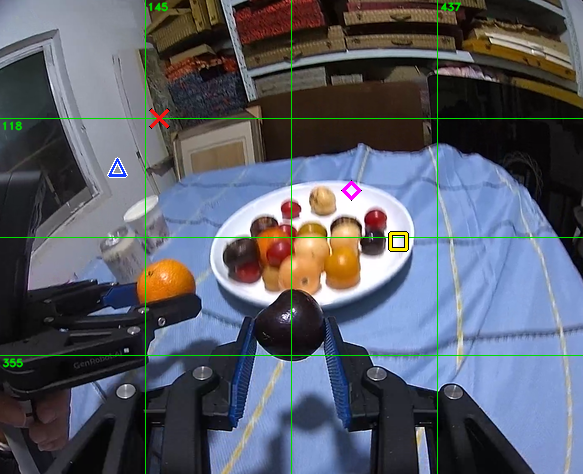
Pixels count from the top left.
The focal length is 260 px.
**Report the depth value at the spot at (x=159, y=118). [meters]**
1.426 m.

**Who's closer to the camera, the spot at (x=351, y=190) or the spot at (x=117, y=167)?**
The spot at (x=351, y=190).

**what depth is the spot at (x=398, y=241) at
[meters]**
0.290 m.

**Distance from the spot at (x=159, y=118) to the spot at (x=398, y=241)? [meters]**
1.702 m.

